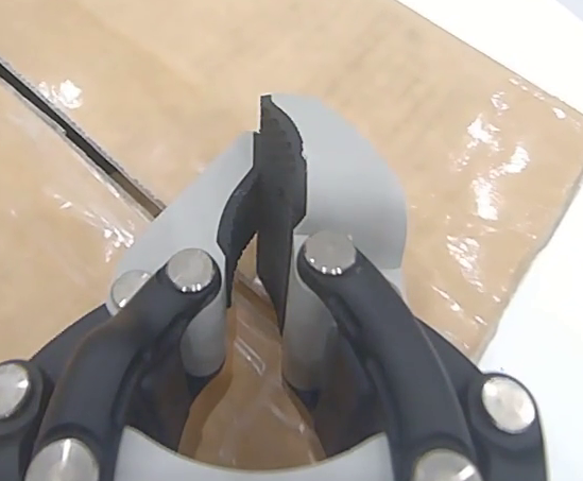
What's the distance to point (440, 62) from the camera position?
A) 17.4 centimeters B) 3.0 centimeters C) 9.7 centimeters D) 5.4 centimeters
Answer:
A) 17.4 centimeters
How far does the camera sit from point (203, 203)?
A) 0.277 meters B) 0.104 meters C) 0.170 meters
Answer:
B) 0.104 meters
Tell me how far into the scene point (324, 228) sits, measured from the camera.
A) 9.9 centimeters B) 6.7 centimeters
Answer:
A) 9.9 centimeters
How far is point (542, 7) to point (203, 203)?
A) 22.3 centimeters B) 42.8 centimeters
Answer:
B) 42.8 centimeters
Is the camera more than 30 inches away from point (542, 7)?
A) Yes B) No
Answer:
B) No
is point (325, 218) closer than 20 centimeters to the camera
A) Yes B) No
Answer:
A) Yes
